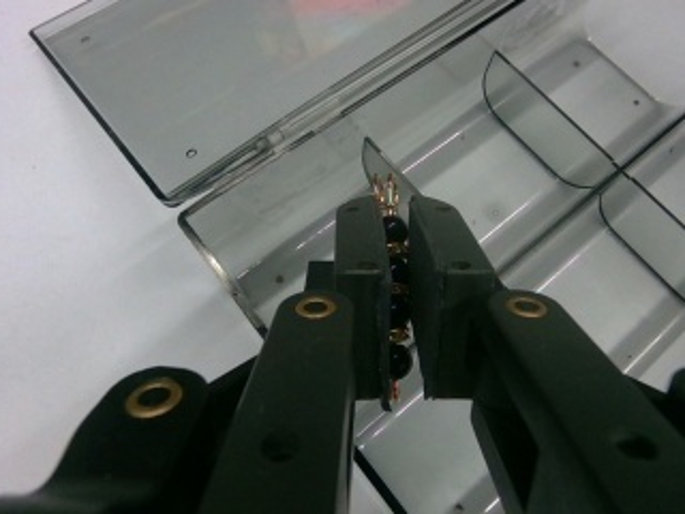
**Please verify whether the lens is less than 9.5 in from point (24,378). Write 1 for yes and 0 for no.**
1

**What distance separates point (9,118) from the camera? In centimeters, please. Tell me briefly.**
From the lens, point (9,118) is about 18.0 cm away.

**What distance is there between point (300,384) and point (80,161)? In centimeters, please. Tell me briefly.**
Point (300,384) and point (80,161) sit about 15.5 cm from each other.

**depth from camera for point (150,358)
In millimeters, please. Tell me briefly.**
Point (150,358) has a depth from the camera of 150 mm.

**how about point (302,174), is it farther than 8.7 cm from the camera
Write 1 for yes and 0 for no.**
1

